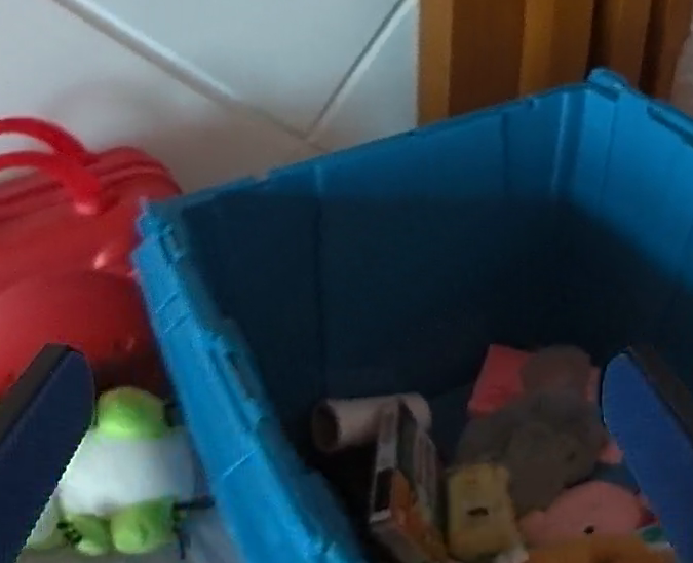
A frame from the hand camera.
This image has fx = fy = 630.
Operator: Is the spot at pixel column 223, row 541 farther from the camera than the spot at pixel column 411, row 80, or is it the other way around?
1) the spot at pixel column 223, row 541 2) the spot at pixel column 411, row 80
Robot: 2
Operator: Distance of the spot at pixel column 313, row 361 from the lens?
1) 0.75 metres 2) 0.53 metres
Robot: 2
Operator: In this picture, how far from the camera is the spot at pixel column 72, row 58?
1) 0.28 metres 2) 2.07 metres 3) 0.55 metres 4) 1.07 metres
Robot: 3
